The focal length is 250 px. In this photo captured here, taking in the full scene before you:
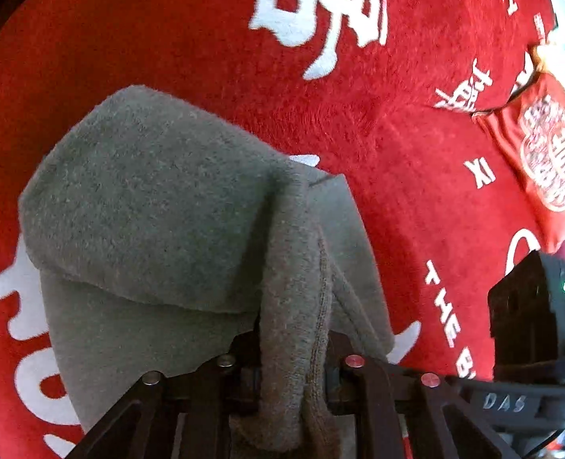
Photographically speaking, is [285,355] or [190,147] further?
[190,147]

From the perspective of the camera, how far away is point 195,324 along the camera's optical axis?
115 mm

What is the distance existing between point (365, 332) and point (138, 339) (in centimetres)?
11.7

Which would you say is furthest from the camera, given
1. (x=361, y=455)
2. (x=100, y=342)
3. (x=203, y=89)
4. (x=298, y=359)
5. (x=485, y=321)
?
(x=485, y=321)

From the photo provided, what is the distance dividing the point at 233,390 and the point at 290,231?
2.36 inches

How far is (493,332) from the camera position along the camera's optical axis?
0.317 feet

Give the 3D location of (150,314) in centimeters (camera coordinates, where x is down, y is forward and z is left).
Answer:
(4.4, 11.1, 7.1)

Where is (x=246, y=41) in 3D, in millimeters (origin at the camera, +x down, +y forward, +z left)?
(-133, 134, 27)

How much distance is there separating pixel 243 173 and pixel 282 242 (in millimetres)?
37

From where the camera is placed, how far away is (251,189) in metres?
0.108

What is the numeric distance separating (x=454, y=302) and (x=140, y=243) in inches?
10.87

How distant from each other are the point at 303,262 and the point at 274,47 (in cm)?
16.3

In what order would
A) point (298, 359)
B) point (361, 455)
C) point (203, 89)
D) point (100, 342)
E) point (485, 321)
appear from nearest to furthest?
point (361, 455) → point (298, 359) → point (100, 342) → point (203, 89) → point (485, 321)

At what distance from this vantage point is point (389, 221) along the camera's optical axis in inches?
8.55

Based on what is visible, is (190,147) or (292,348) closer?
(292,348)

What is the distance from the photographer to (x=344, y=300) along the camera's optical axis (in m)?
0.108

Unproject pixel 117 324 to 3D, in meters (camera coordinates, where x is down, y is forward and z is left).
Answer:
(0.049, 0.103, 0.090)

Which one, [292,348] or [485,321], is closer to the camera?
[292,348]

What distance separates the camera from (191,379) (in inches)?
2.37

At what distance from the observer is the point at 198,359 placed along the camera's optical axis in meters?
0.106

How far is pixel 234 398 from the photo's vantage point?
59 mm

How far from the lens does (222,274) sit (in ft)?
0.377

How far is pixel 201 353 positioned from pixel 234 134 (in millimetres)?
107
